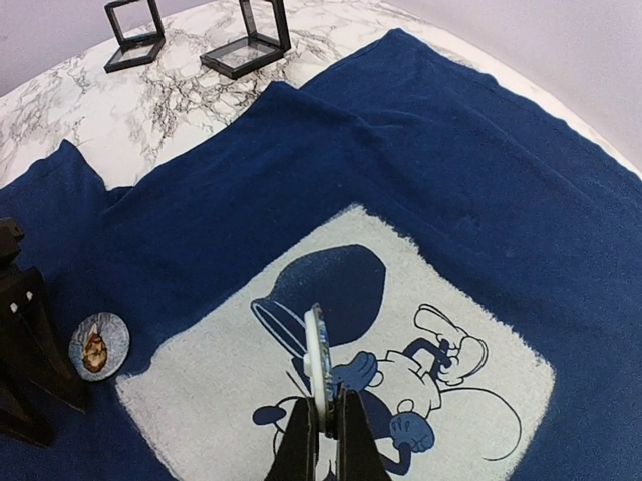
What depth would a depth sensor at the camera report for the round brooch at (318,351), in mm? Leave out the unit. 92
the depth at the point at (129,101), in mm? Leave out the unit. 312
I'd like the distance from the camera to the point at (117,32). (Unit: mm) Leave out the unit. 366
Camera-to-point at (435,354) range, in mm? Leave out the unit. 168
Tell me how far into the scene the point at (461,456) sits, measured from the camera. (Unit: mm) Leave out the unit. 137
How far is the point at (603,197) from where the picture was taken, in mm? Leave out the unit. 230
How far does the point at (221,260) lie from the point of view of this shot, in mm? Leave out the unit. 202
